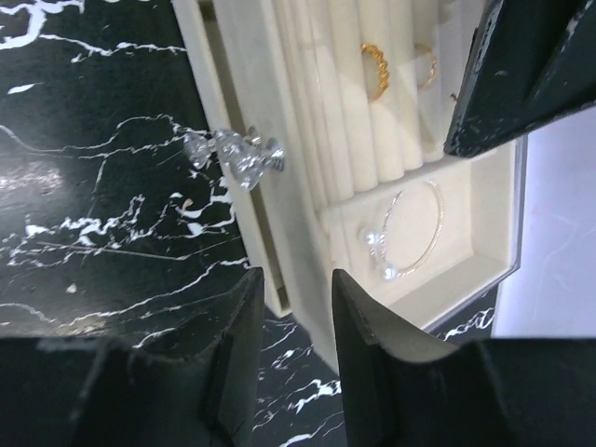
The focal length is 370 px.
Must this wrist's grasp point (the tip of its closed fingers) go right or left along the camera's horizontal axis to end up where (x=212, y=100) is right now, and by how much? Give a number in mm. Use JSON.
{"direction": "left", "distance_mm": 43}

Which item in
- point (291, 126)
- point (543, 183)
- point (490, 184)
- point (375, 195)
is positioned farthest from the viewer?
point (543, 183)

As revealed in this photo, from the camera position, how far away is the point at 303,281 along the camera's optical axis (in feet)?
0.605

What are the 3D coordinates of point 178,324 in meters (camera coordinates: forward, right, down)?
(0.236, -0.080, 0.063)

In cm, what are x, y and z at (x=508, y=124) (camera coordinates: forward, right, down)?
(13.9, 8.0, -4.0)

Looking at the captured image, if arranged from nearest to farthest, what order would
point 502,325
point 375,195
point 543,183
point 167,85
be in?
point 375,195, point 167,85, point 543,183, point 502,325

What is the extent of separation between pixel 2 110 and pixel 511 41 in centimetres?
21.0

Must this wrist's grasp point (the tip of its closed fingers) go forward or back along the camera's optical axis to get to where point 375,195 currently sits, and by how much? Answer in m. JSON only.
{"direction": "forward", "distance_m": 0.025}

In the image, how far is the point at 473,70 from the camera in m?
0.128

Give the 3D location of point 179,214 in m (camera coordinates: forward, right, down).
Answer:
(0.218, -0.073, -0.008)

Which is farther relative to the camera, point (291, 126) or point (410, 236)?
point (410, 236)

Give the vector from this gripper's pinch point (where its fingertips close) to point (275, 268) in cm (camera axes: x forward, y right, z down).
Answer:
(6.5, -1.4, 0.5)

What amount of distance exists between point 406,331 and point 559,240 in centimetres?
40.5

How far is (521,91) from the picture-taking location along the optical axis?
128mm

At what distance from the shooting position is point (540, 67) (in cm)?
12.0

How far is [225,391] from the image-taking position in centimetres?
7.2

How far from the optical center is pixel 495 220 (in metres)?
0.224

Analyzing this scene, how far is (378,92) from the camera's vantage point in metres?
0.158

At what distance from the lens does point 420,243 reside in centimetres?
21.7

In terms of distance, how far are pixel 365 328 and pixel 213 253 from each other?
16.7 cm

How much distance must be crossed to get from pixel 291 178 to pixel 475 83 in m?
0.077

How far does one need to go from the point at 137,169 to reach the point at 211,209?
4.9 cm

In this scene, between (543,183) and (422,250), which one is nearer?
(422,250)

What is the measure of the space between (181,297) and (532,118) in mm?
208

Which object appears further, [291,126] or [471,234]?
[471,234]

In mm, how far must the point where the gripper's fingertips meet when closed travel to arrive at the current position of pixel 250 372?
50

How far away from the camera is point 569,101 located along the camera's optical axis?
0.409 feet
